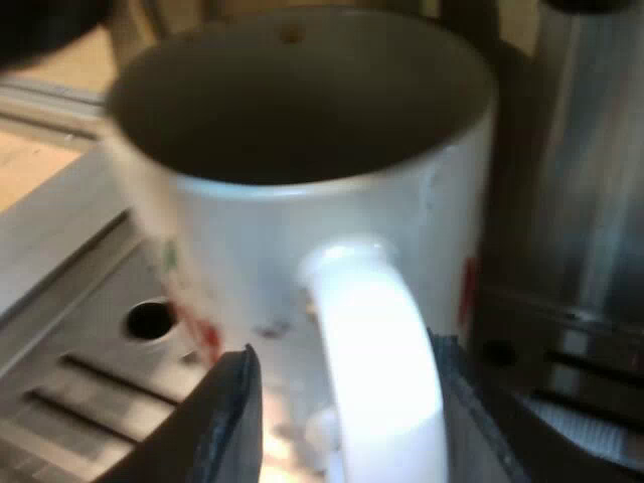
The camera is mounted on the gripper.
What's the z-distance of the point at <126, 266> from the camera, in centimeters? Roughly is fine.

25 centimeters.

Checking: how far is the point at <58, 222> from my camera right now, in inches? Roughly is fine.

11 inches.

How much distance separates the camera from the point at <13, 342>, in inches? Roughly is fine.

9 inches.

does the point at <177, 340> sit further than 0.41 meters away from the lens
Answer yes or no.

No.

